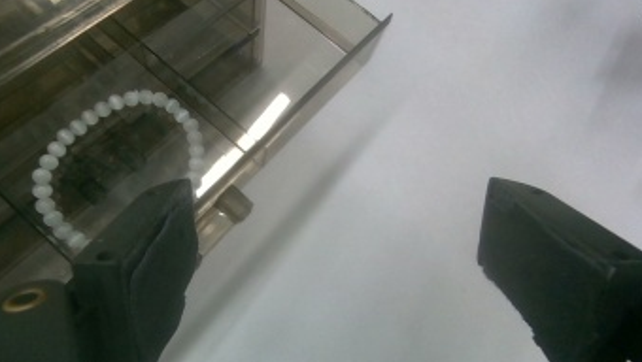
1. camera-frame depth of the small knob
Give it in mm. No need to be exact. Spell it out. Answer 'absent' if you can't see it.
one hundred thirty-nine millimetres
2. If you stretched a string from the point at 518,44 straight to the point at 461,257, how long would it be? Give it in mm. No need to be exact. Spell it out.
one hundred eighty-two millimetres
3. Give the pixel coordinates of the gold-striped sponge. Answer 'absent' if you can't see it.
absent
